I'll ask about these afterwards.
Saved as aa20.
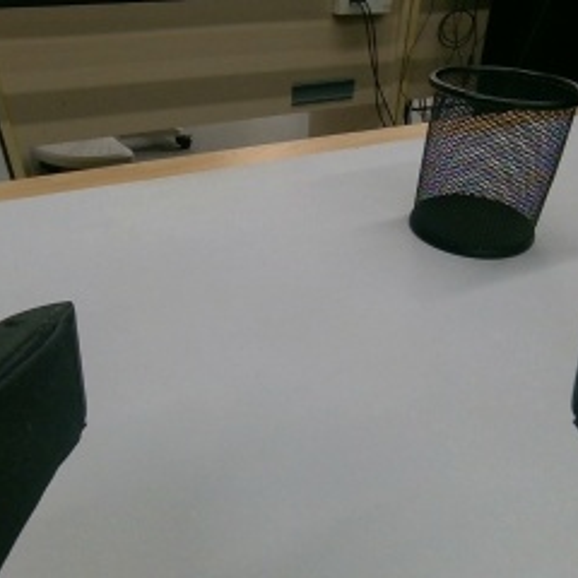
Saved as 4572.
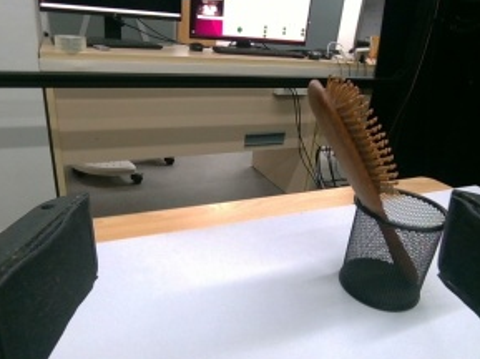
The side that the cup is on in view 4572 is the right.
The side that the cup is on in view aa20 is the right.
